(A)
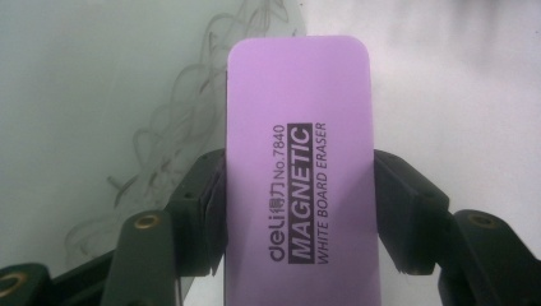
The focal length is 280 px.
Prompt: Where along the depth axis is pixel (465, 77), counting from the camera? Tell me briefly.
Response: The depth is 7.9 inches.

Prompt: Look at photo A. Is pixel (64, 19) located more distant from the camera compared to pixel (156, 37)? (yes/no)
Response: no

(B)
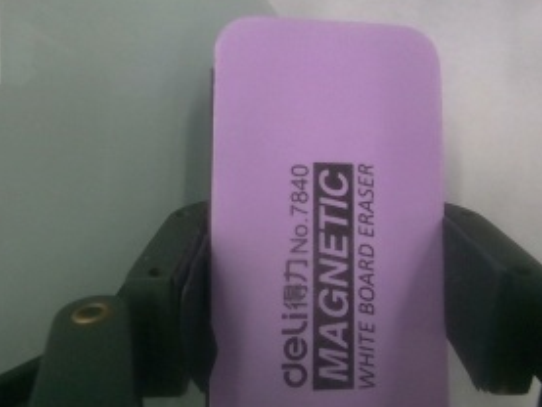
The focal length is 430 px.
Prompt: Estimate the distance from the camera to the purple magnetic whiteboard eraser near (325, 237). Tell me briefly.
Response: About 3.1 inches.

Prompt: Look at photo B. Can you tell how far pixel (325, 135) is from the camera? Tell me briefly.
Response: I'd estimate 3.1 inches.

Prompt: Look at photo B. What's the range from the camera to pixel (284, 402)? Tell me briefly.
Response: The camera is 2.9 inches from pixel (284, 402).

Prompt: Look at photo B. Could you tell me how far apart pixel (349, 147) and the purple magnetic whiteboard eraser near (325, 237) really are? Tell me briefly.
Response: That's roughly 0.7 inches.

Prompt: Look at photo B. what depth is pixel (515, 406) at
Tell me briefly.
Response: I'd estimate 4.7 inches.

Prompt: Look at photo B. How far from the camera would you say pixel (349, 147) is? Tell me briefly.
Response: Estimated at 3.1 inches.

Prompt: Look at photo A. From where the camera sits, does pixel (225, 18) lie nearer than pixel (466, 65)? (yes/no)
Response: yes

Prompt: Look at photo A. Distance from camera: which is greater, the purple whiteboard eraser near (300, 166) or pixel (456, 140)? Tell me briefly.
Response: Pixel (456, 140) is further away.

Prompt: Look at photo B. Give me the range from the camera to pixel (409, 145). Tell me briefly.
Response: Estimated at 3.2 inches.

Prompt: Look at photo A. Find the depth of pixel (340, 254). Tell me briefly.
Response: 3.1 inches.

